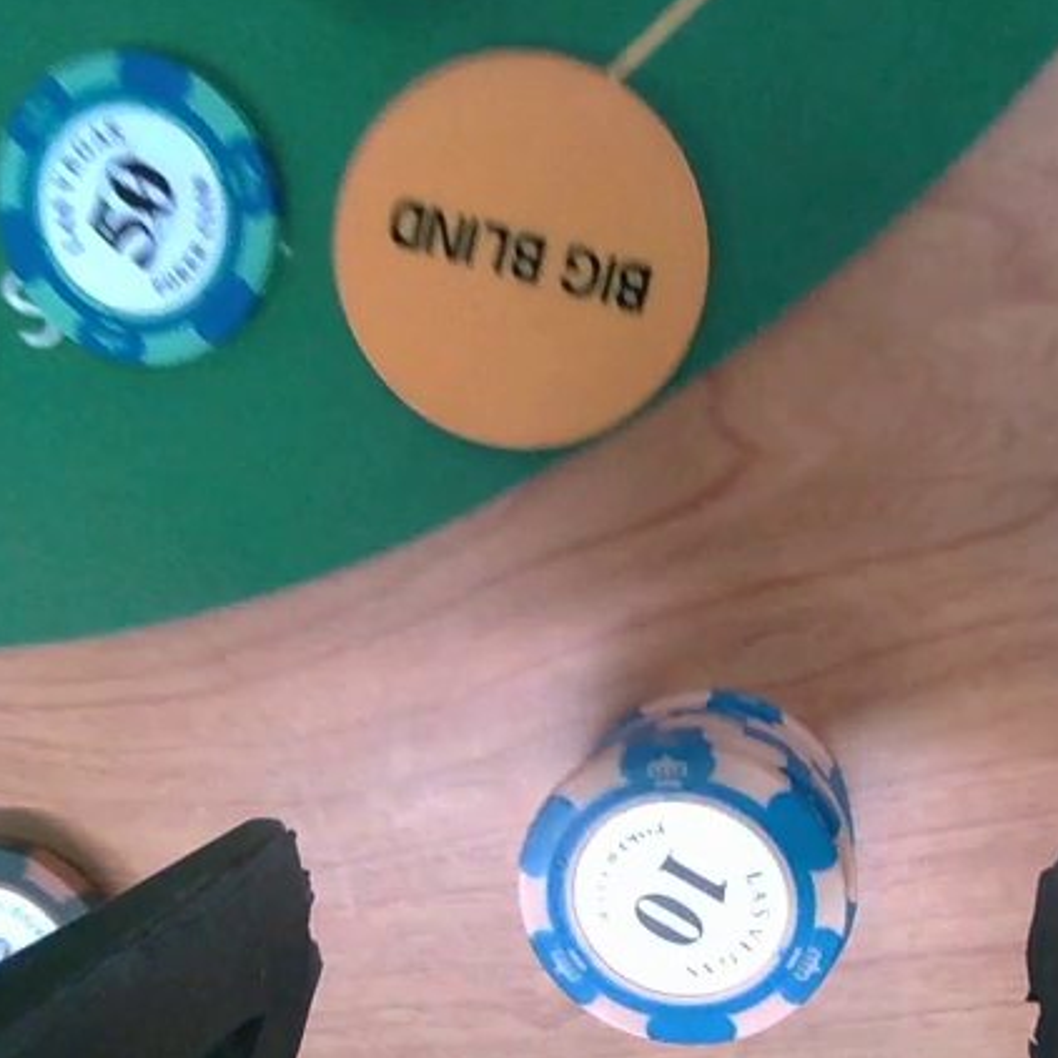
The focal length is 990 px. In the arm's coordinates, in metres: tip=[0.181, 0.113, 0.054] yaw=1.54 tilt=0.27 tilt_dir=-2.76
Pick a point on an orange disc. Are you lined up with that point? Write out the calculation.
Orange disc: at (520, 239)
Where the gripper would land: (699, 802)
Gap right in the image: about -0.025 m
Gap up in the image: about 0.065 m
Image right, in the arm's axes = (cos(yaw), sin(yaw)) = (cos(1.54), sin(1.54)) = (0.031, 1.000)
Image up, in the arm's axes = (-sin(yaw), cos(yaw)) = (-1.000, 0.031)
Move = gap right * image right + gap up * image up = -0.025 * (0.031, 1.000) + 0.065 * (-1.000, 0.031) = (-0.066, -0.023) m
Target = tip + move = (0.181, 0.113) + (-0.066, -0.023) = (0.115, 0.090) m
Length of the move = sqrt((-0.066)^2 + (-0.023)^2) = 0.070 m
Lined up (within 0.02 m)? 0.070 >= 0.02, so no
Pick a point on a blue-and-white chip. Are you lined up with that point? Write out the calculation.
Blue-and-white chip: at (134, 189)
Where the gripper would land: (699, 802)
Gap right in the image: about -0.078 m
Gap up in the image: about 0.073 m
Image right, in the arm's axes = (cos(yaw), sin(yaw)) = (cos(1.54), sin(1.54)) = (0.031, 1.000)
Image up, in the arm's axes = (-sin(yaw), cos(yaw)) = (-1.000, 0.031)
Move = gap right * image right + gap up * image up = -0.078 * (0.031, 1.000) + 0.073 * (-1.000, 0.031) = (-0.075, -0.076) m
Target = tip + move = (0.181, 0.113) + (-0.075, -0.076) = (0.106, 0.037) m
Length of the move = sqrt((-0.075)^2 + (-0.076)^2) = 0.107 m
Lined up (within 0.02 m)? 0.107 >= 0.02, so no
